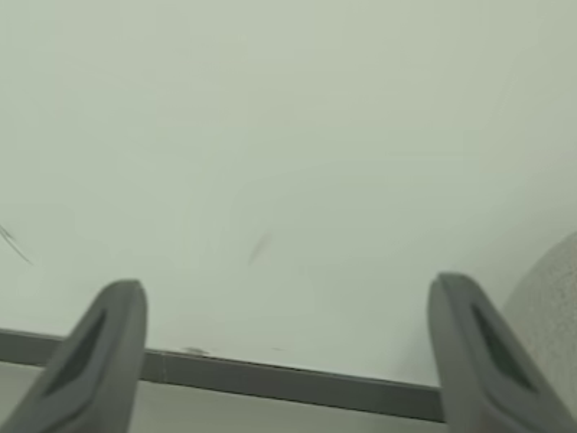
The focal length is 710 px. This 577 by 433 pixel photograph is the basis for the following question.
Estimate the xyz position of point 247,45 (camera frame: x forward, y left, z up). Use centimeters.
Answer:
(55.2, 3.1, 12.8)

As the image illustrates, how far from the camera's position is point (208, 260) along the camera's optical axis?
66.6 cm

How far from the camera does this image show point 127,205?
651mm

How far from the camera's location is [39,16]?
0.571m

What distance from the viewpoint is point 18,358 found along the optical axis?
77.8cm

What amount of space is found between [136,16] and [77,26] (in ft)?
0.169

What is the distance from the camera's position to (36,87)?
60.5cm

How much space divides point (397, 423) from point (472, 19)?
40.1 cm

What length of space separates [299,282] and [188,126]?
0.574 feet

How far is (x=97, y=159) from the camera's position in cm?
63.1

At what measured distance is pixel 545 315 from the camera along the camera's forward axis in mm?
409

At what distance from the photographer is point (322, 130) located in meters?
0.575

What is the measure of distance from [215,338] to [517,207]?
0.315 m

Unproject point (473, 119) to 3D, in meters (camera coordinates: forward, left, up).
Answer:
(0.549, -0.137, 0.071)

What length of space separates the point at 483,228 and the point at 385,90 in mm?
142

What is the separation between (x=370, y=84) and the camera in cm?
54.9

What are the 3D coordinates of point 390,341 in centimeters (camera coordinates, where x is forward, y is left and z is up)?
(67.5, -9.6, -11.7)

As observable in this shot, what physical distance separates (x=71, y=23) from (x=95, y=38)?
0.86 inches
